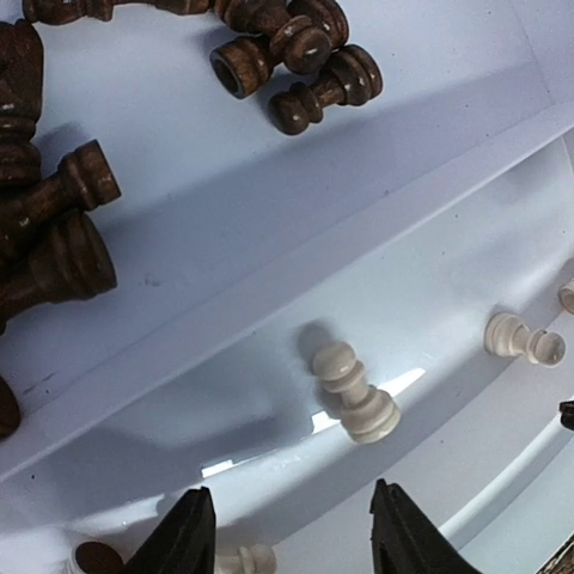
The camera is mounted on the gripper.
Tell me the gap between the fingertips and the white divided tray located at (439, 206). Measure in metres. My estimate: 0.078 metres.
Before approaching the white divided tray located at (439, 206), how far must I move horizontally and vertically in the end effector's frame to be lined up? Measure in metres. Shift 0.030 metres to the right and 0.070 metres up.
